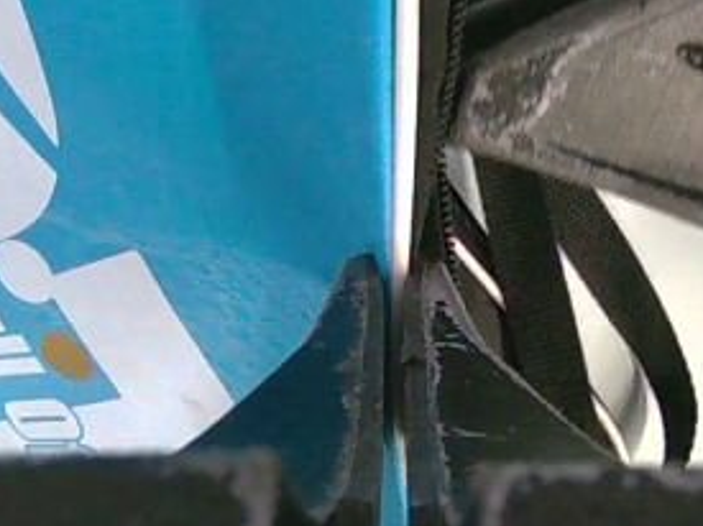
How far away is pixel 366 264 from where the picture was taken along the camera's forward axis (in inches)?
5.61

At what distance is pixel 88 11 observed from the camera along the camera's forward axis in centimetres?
17.2

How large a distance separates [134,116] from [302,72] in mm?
41

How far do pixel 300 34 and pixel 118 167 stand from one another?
53 mm

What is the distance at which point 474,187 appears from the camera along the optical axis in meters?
0.296

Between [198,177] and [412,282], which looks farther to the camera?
[198,177]

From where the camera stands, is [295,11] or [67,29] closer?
[295,11]

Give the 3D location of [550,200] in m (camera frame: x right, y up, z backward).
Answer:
(0.063, 0.020, -0.310)

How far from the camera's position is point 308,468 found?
0.079 m

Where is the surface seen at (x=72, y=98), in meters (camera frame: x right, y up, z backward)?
(-0.050, 0.030, -0.182)

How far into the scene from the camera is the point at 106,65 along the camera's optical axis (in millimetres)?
175

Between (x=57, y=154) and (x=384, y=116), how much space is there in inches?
3.13

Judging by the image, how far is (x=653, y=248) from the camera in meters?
0.330

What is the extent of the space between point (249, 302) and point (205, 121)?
0.110ft

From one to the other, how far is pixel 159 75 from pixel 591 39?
2.89 inches

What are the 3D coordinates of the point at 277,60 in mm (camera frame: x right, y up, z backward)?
(-11, 31, -153)

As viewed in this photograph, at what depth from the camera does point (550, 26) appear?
5.67 inches

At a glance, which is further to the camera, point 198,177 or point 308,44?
point 198,177

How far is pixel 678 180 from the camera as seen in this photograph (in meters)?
0.155

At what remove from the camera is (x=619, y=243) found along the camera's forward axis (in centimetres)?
32.0
